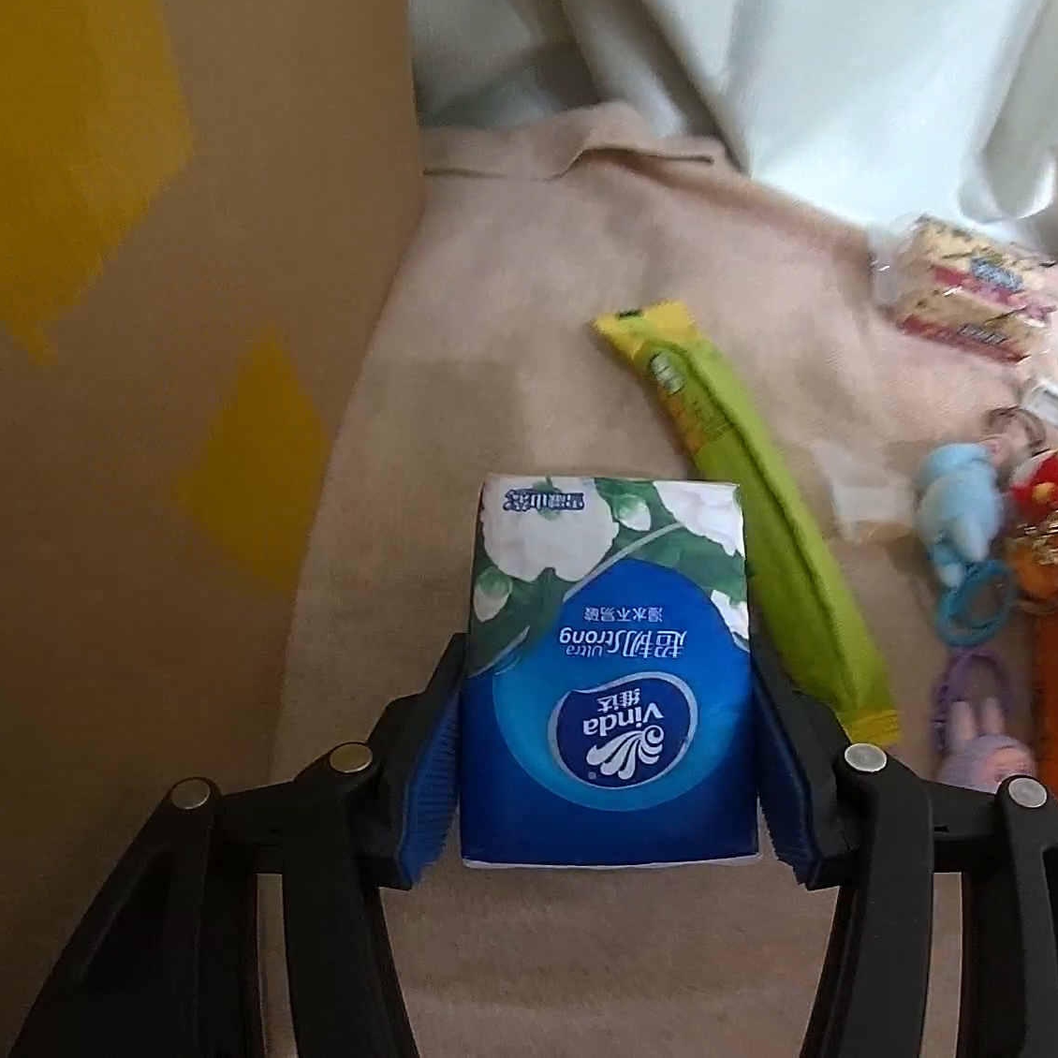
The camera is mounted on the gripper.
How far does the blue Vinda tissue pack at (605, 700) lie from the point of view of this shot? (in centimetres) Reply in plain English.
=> The camera depth at the blue Vinda tissue pack at (605, 700) is 9.5 centimeters.
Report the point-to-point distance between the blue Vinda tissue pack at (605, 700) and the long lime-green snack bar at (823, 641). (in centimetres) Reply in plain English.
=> The distance of the blue Vinda tissue pack at (605, 700) from the long lime-green snack bar at (823, 641) is about 6.8 centimeters.
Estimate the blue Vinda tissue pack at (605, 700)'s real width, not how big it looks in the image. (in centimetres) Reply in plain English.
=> A grasp on the blue Vinda tissue pack at (605, 700) requires a jaw opening of about 5.1 centimeters.
